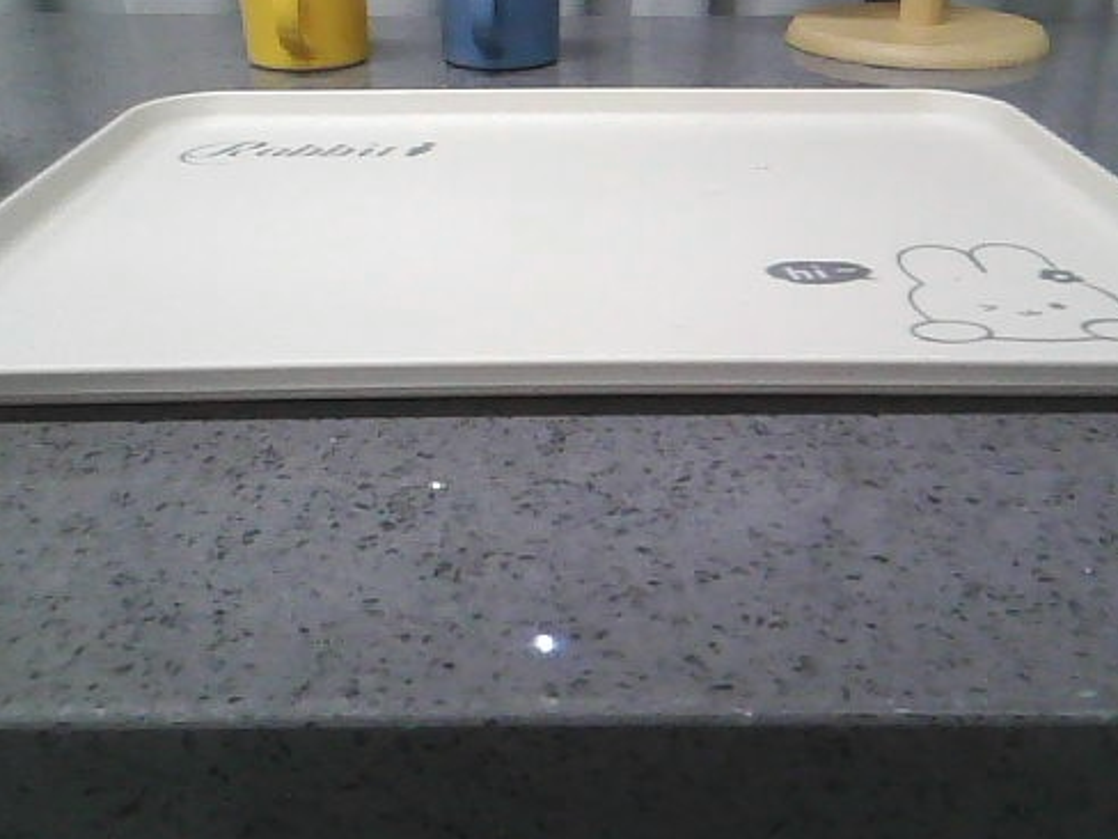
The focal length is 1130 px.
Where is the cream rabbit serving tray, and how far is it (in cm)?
(1100, 276), 34.7 cm
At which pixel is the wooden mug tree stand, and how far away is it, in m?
(926, 30), 0.666 m
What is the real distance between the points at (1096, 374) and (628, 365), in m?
0.112
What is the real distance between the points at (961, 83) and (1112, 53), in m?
0.239
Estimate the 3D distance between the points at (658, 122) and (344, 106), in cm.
14.1
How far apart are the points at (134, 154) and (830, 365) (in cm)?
31.7
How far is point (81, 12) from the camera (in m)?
0.840
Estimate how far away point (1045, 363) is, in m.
0.269
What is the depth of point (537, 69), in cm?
62.2
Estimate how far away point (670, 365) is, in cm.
26.7
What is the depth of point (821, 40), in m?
0.653
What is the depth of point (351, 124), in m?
0.503
